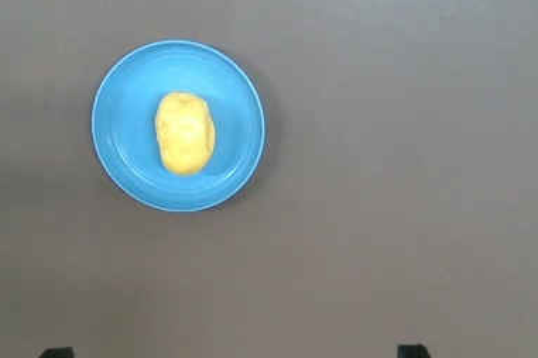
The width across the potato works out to 7 centimeters.
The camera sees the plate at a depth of 64 centimeters.
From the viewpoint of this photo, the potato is 59 centimeters away.
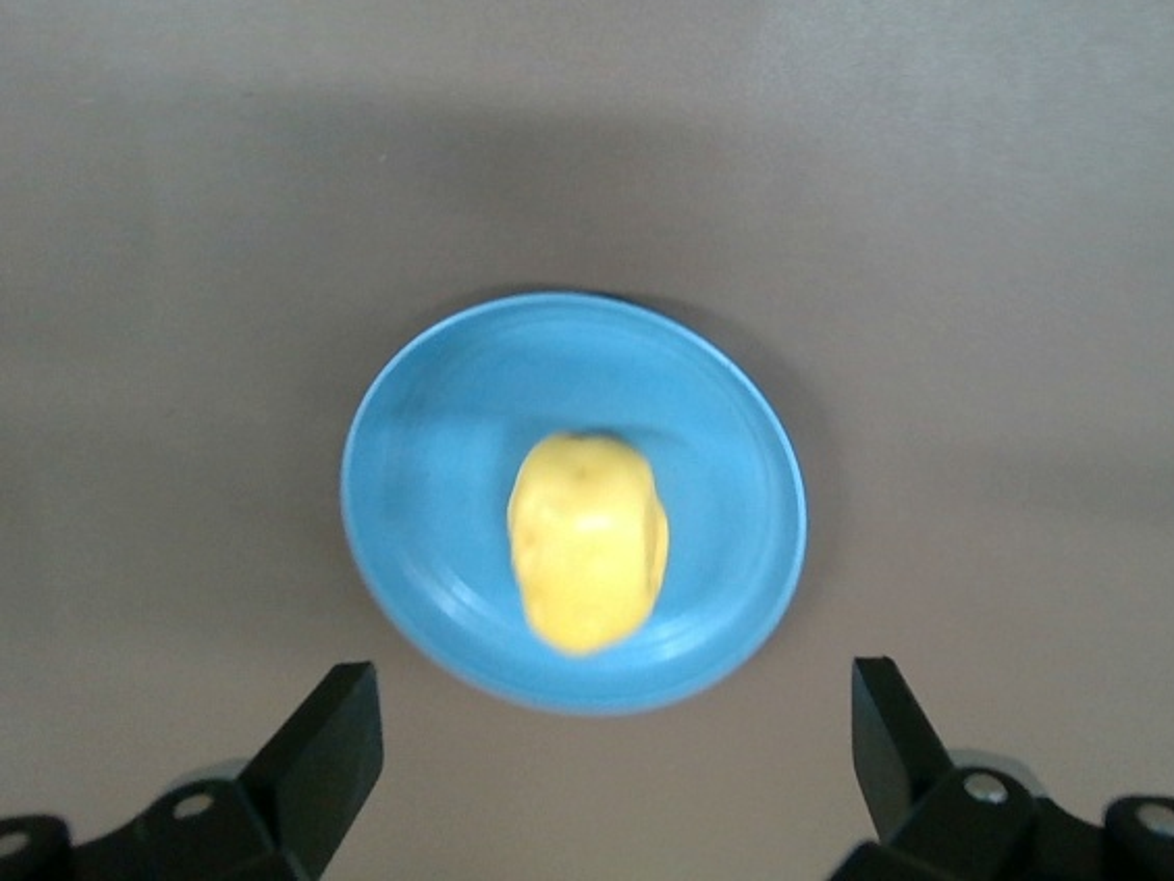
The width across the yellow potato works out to 6 centimeters.
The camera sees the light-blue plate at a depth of 36 centimeters.
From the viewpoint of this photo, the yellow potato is 31 centimeters away.
